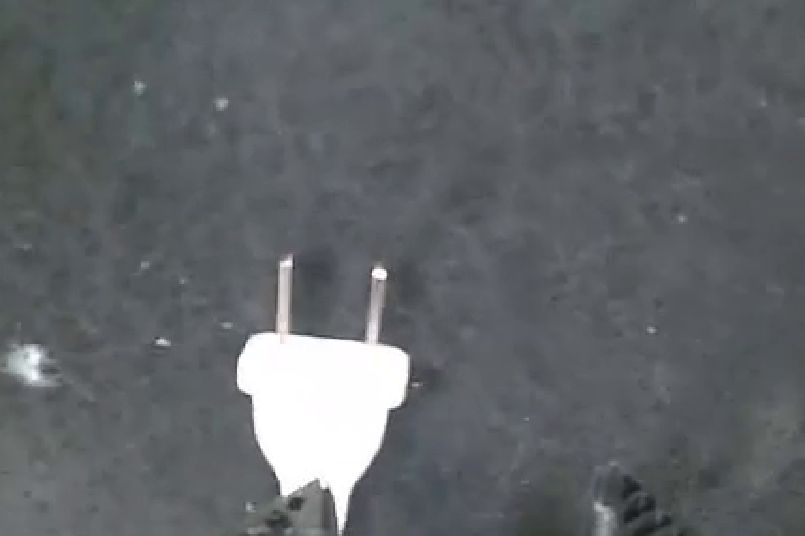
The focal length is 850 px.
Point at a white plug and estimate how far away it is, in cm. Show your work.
Position in the image: (322, 394)
Opposite edges: (244, 349), (390, 413)
Span in pixels = sqrt((390 - 244)**2 + (413 - 349)**2) = 159 px
Physical span ~ 2.4 cm
Distance = focal length * physical span / span in pixels = 850 * 2.4 / 159 = 12.8 cm
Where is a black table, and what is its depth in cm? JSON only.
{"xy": [762, 181], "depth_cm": 12.1}
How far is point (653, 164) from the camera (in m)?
0.12
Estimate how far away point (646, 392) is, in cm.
13.5
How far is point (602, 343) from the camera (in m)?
0.13
